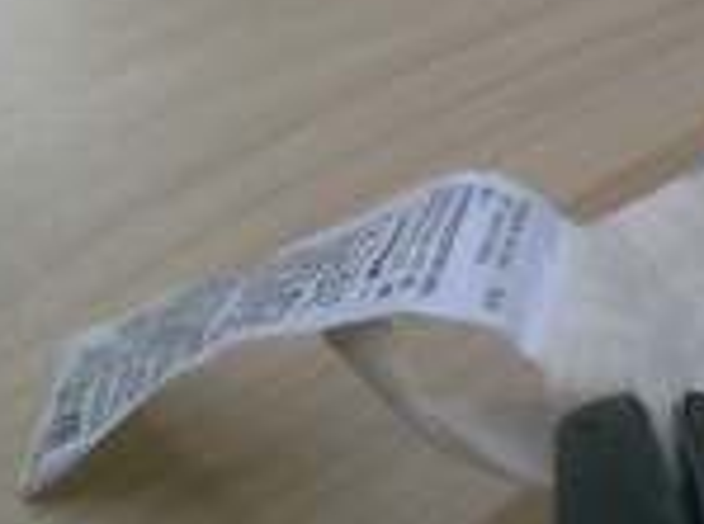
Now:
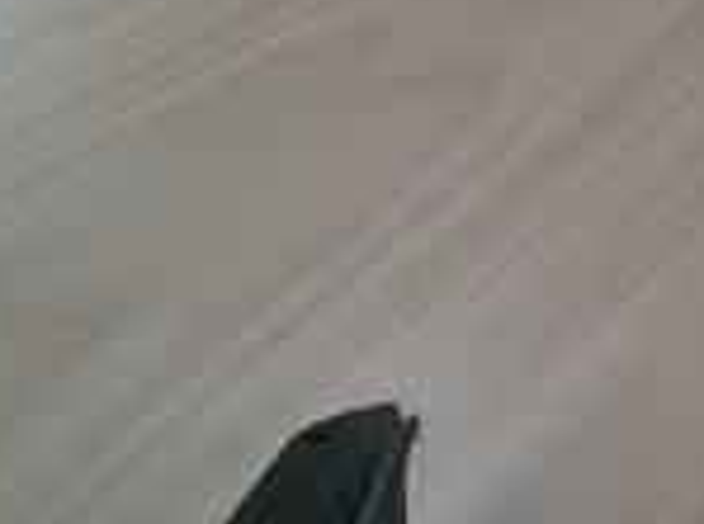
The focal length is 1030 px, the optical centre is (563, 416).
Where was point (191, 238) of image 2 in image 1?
out of view
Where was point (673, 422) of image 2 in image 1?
out of view
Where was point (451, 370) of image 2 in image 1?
out of view
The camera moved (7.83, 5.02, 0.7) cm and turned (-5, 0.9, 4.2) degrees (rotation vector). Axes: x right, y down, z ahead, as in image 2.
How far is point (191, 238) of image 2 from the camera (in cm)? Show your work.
Match in image 1: out of view, so can't triangulate
Depth by eye ~ 15.5 cm
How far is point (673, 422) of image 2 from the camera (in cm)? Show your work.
Match in image 1: out of view, so can't triangulate
Depth by eye ~ 15.8 cm
